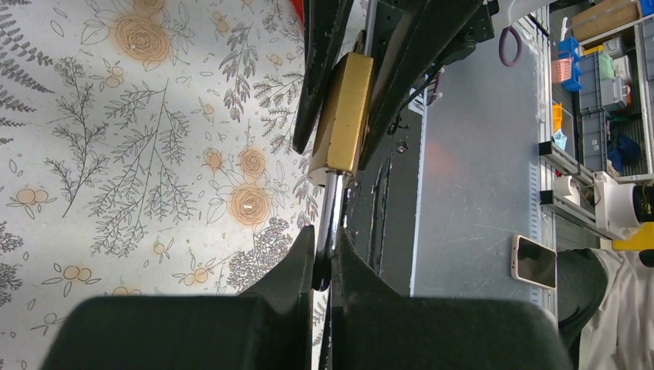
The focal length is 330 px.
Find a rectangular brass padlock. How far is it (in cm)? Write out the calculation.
Position in the image: (344, 115)
Endpoints: (320, 115), (366, 125)
Apparent size = sqrt((366 - 320)^2 + (125 - 115)^2) = 47 px
Physical size ≈ 1.6 cm
Distance = focal length * physical size / apparent size = 330 * 1.6 / 47 = 11.2 cm
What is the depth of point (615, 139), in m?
3.03
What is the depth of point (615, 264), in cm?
88.9
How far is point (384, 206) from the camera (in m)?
0.42
